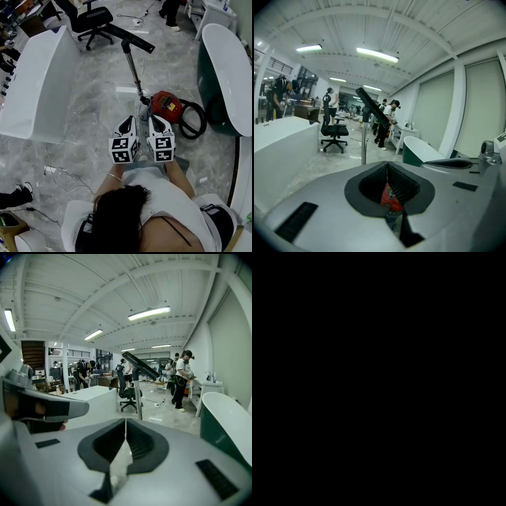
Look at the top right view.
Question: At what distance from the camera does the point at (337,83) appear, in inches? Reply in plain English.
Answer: Looking through the camera, the point at (337,83) is about 177.7 inches away.

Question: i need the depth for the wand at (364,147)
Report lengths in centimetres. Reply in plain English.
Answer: From the viewpoint of this photo, the wand at (364,147) is 45.1 centimetres away.

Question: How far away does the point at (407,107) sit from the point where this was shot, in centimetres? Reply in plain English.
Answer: Along the camera's viewing axis, the point at (407,107) is 297.2 centimetres out.

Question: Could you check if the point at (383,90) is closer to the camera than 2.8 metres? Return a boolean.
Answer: False

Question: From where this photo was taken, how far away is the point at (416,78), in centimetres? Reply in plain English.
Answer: The depth of the point at (416,78) is 257.3 centimetres.

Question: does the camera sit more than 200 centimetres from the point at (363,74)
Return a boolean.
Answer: True

